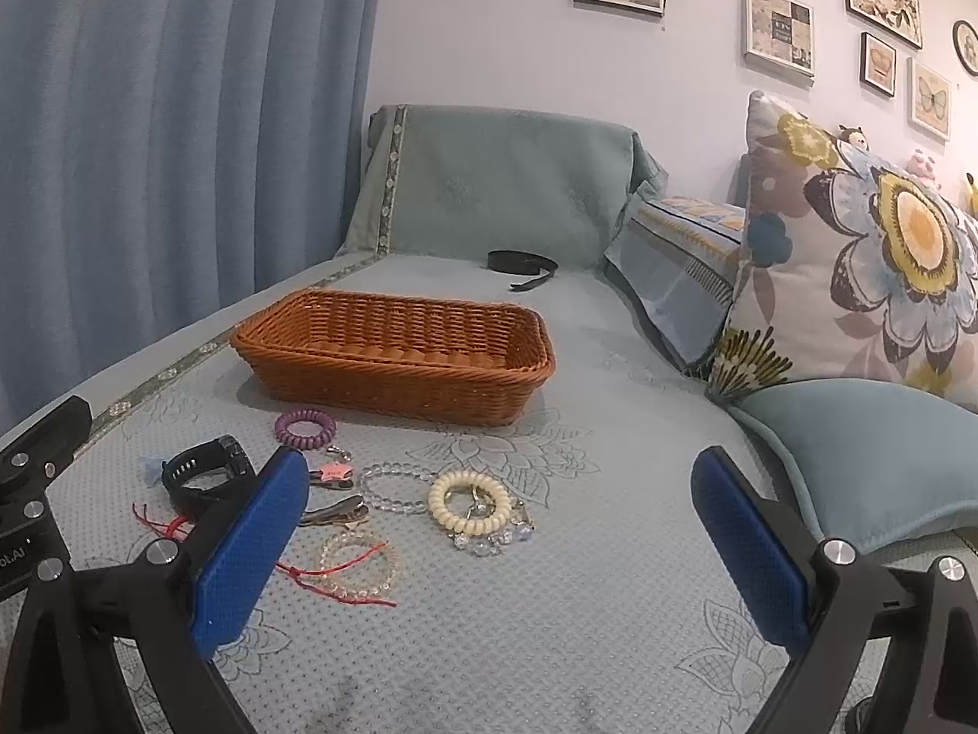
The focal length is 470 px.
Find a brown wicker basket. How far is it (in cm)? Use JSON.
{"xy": [348, 336], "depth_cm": 53.2}
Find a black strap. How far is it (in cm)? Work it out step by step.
Pixel: (504, 261)
Opposite edges: (488, 267), (553, 276)
Span in pixels = √((553 - 488)² + (276 - 267)²) = 66 px
True span ≈ 16.6 cm
Distance from the camera = focal length × true span / span in pixels = 470 × 16.6 / 66 = 118.2 cm
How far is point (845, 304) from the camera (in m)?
0.427
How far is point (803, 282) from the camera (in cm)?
44.4
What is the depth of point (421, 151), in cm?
129.4
